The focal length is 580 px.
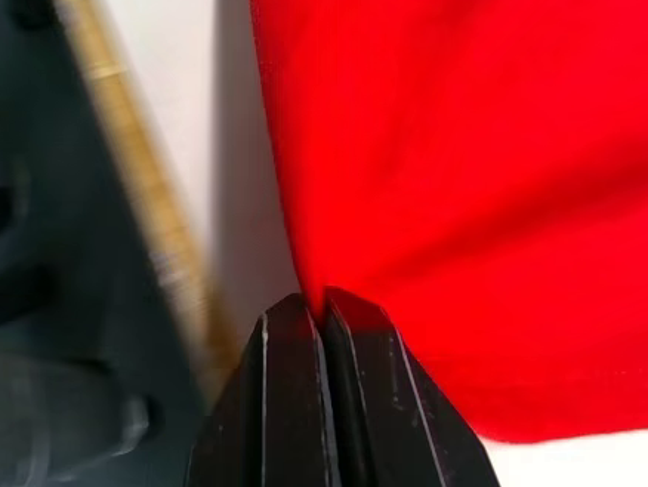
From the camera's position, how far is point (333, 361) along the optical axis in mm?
76

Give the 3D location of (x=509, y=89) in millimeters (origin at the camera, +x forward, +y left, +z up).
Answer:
(123, -38, 32)

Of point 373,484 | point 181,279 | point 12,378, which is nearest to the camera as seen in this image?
point 373,484

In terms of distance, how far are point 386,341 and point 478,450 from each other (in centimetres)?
1.8

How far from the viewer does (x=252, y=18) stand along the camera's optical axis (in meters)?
0.125

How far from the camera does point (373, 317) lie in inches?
3.26

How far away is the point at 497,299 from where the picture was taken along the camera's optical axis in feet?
0.361

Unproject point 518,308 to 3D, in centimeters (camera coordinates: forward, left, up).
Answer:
(11.0, -3.6, -1.2)

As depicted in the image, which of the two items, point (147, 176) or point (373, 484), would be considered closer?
point (373, 484)

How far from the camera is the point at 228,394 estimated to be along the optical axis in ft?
0.221

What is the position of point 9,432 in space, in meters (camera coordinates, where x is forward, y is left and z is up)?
(0.295, 0.167, -0.101)

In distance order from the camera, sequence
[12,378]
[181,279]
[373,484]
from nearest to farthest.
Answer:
[373,484], [181,279], [12,378]

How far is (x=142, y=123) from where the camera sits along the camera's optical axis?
0.374 ft

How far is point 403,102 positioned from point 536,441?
0.225 feet

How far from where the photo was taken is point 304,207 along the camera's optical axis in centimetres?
11.0

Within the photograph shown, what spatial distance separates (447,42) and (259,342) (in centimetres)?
8.3

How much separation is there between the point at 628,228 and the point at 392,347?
6.7cm

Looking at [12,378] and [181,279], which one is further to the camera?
[12,378]

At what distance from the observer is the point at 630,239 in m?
0.116

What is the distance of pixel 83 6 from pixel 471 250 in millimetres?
97

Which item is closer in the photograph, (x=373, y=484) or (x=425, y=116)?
(x=373, y=484)

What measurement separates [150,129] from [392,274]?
0.055 meters

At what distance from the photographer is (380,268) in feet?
0.357
